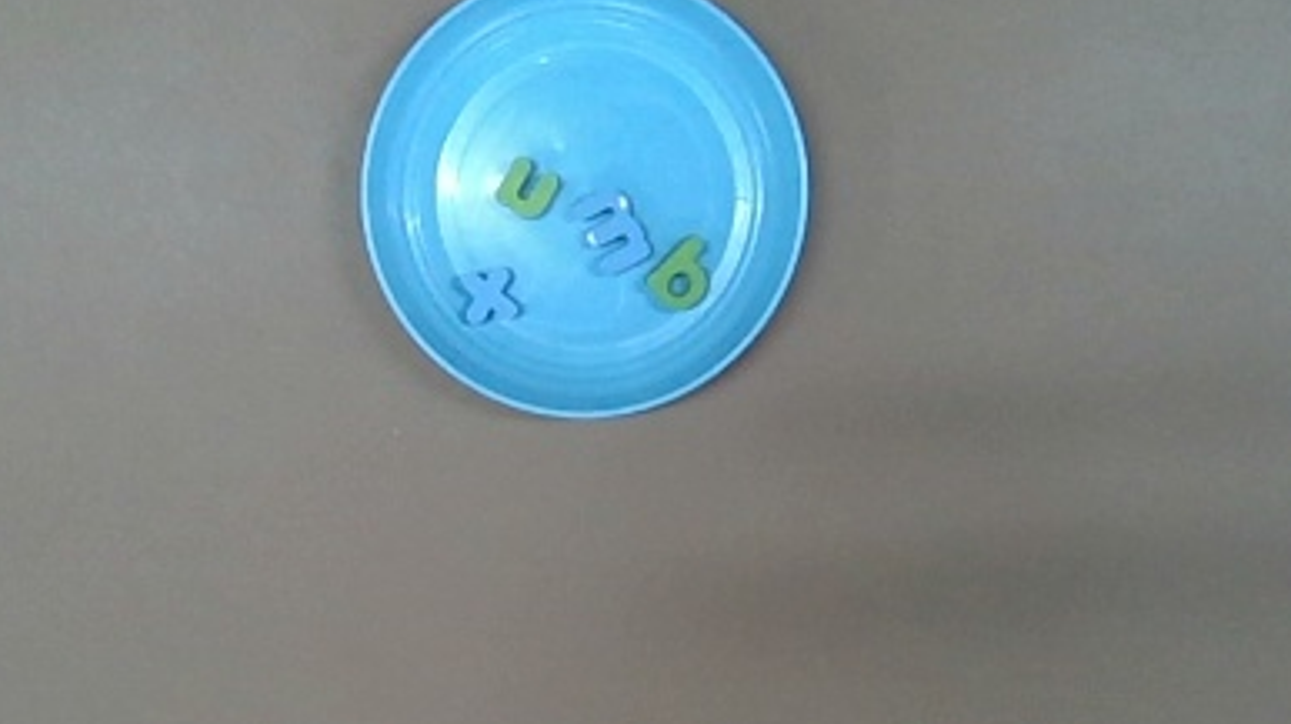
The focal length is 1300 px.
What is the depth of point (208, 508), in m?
0.628
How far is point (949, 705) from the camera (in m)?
0.636
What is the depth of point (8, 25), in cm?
59.4
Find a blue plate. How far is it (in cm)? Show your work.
Position in the image: (608, 71)
Endpoints: (361, 191), (808, 191)
Apparent size = 808 − 361 = 447 px
True size ≈ 20.0 cm
Distance from the camera = focal length × true size ÷ apparent size = 1300 × 20.0 ÷ 447 = 58.2 cm
